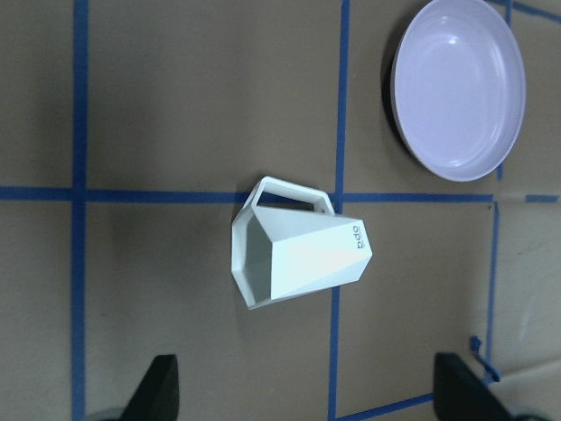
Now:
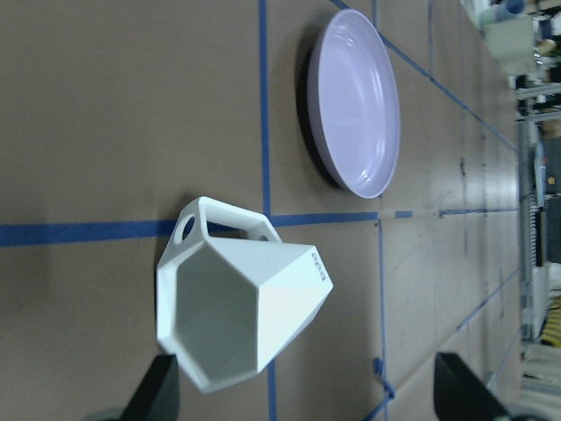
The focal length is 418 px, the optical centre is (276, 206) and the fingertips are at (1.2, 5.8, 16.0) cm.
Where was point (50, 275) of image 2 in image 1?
[160, 222]
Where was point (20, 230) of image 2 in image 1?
[136, 194]
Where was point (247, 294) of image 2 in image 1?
[269, 246]
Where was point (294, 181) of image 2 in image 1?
[373, 163]
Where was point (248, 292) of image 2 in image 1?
[269, 245]
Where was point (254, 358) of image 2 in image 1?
[270, 290]
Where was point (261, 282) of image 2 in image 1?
[277, 239]
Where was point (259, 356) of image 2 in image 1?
[272, 290]
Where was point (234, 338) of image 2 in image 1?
[264, 276]
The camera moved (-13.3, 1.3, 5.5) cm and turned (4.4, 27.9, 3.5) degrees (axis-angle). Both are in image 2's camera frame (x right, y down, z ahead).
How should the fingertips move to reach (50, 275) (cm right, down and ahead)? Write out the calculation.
Match in image 1: (160, 222)
Lens distortion: small
Without the rotation = (160, 222) rotated by (-4.4, -27.9, -3.5) degrees = (-119, 283)
Parallax in x = -119 - 50 = -169 px
Pixels from centre = -119 - 276 = -395 px
Depth = (focal length × move right - pixels from centre × move ahead) / parallax = (418 × (-13.3) - (-395) × 5.5) / (-169) = (-5559.4 - (-2172.5)) / (-169) = -3386.9 / (-169) = 20.0 cm
Right of the camera = (x - centre x) × depth / focal length = (50 - 276) × 20.0 / 418 = -10.8 cm
Down from the camera = (y - centre y) × depth / focal length = (275 - 206) × 20.0 / 418 = 3.3 cm
From the fingertips = (right, down, depth) - fingertips = (-10.8, 3.3, 20.0) - (1.2, 5.8, 16.0) = (-12.0, -2.5, 4.0) cm
Would closing now pinch that exact spot? no
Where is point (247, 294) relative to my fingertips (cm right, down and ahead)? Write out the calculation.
Match in image 1: (269, 246)
Lens distortion: small
Without the rotation = (269, 246) rotated by (-4.4, -27.9, -3.5) degrees = (48, 295)
Parallax in x = 48 - 247 = -199 px
Pixels from centre = 48 - 276 = -228 px
Depth = (focal length × move right - pixels from centre × move ahead) / parallax = (418 × (-13.3) - (-228) × 5.5) / (-199) = (-5559.4 - (-1254)) / (-199) = -4305.4 / (-199) = 21.6 cm
Right of the camera = (x - centre x) × depth / focal length = (247 - 276) × 21.6 / 418 = -1.5 cm
Down from the camera = (y - centre y) × depth / focal length = (294 - 206) × 21.6 / 418 = 4.5 cm
From the fingertips = (right, down, depth) - fingertips = (-1.5, 4.5, 21.6) - (1.2, 5.8, 16.0) = (-2.7, -1.3, 5.6) cm
Would closing now pinch that exact spot? no
